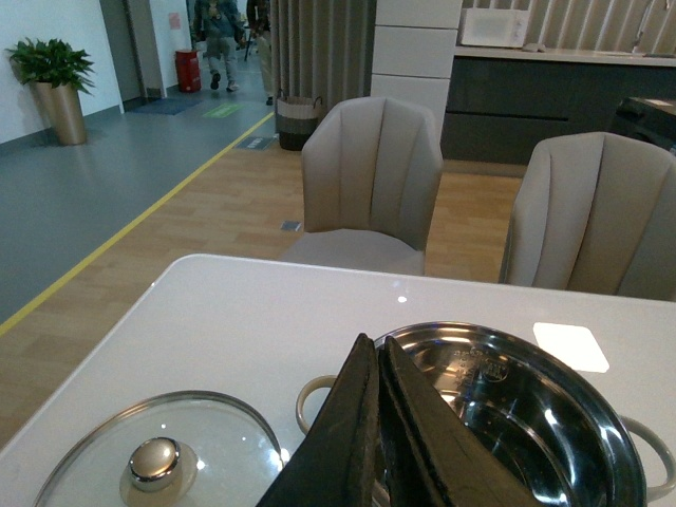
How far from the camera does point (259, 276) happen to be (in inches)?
30.68

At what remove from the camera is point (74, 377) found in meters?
0.56

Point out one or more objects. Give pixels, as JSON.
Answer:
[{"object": "glass lid", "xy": [160, 465]}]

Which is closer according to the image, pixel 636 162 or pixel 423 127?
pixel 636 162

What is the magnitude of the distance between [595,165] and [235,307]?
3.145ft

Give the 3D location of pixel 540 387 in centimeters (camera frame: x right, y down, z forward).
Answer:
(19.5, 12.2, 40.1)

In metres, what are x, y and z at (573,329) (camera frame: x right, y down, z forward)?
(0.377, 0.111, 0.668)

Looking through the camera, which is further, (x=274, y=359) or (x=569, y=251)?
(x=569, y=251)

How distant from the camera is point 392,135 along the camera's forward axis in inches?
54.15

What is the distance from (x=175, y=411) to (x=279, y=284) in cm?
29.9

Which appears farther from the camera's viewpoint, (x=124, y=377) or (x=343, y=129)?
(x=343, y=129)

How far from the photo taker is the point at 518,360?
16.29 inches

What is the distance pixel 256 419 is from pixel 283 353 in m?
0.13

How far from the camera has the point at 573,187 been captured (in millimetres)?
1070

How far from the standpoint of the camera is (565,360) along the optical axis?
0.61 metres

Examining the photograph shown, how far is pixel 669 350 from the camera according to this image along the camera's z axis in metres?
0.63

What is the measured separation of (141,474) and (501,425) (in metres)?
0.34

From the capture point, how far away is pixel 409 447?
0.07m
